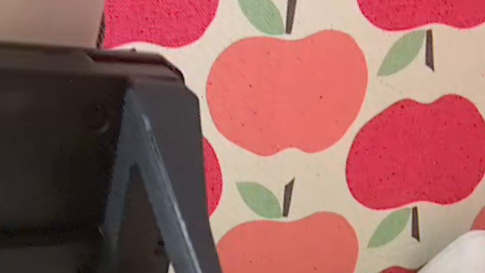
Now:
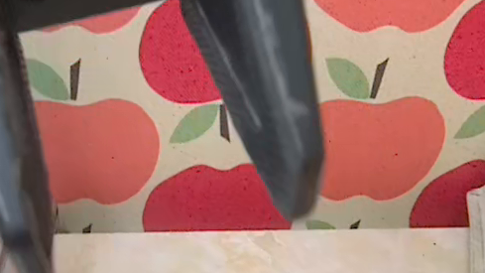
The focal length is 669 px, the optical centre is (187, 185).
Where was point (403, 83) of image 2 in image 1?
[311, 200]
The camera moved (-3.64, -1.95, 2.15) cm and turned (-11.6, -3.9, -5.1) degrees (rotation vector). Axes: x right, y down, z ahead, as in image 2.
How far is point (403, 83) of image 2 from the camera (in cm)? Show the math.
Same point in image 1: (311, 200)
Lens distortion: small, but non-square pixels can throw off triangulation
Depth by eye ≈ 75.8 cm
